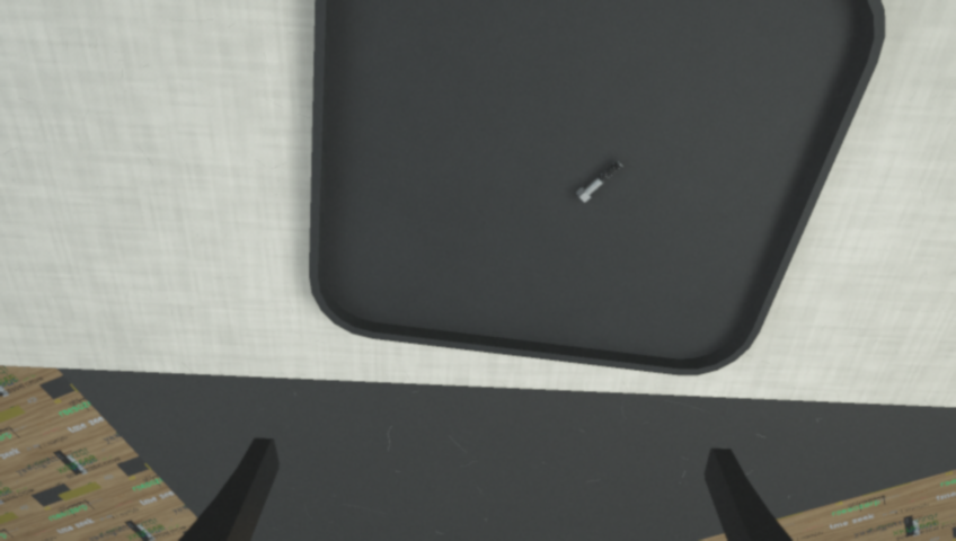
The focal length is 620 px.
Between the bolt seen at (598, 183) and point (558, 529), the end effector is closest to the bolt seen at (598, 183).
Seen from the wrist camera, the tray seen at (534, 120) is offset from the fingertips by 0.022 m right.
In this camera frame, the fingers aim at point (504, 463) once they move down.
